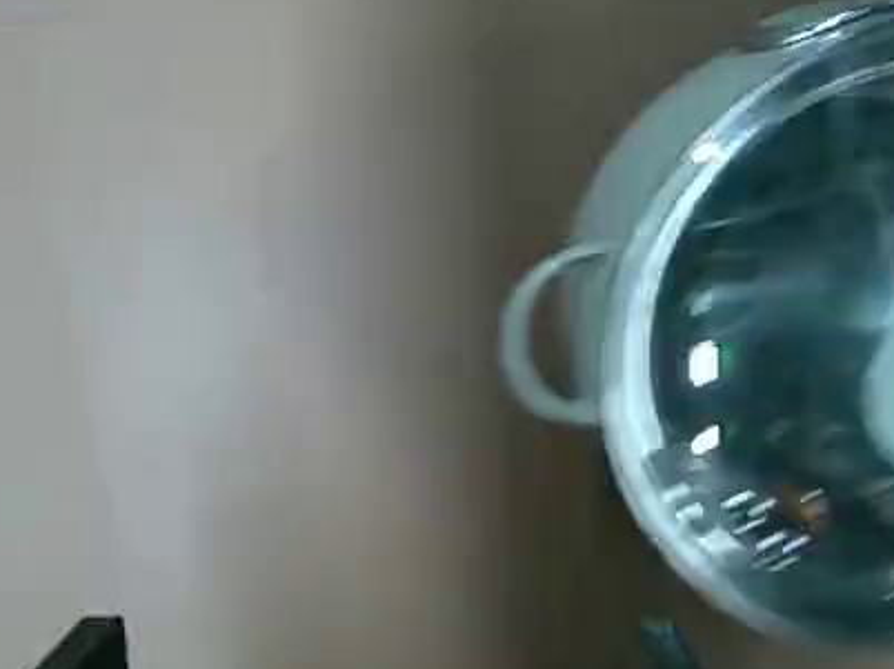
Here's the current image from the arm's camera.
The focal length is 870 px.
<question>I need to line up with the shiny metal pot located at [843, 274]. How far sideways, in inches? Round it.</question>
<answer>right 7</answer>
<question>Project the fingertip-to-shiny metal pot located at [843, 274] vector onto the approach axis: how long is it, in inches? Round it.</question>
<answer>8</answer>
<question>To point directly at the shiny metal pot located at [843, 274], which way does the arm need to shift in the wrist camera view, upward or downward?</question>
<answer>up</answer>
